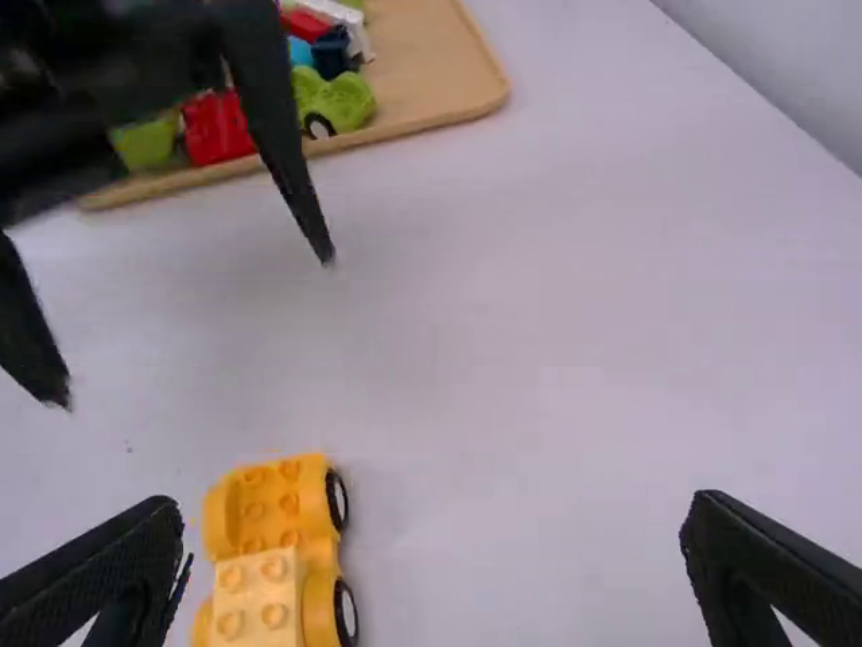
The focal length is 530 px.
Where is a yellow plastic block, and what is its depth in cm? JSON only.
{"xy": [259, 587], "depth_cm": 19.7}
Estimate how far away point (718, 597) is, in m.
0.084
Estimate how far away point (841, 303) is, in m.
0.286
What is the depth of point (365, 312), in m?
0.322
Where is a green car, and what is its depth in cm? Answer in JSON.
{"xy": [337, 107], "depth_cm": 41.6}
